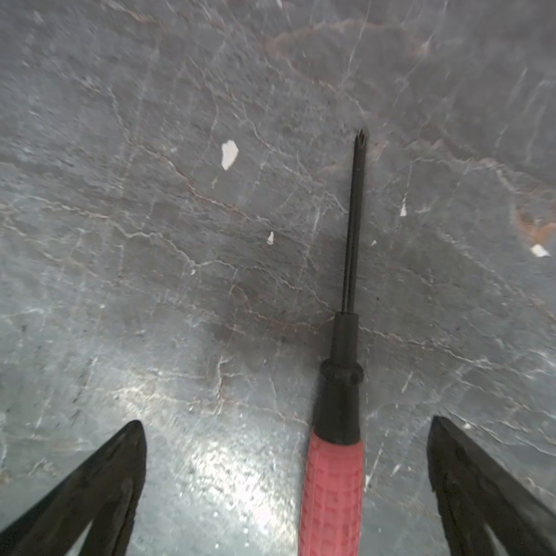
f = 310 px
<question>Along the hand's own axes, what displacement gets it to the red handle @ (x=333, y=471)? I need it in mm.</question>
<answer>16 to the right / 21 down / 5 forward</answer>
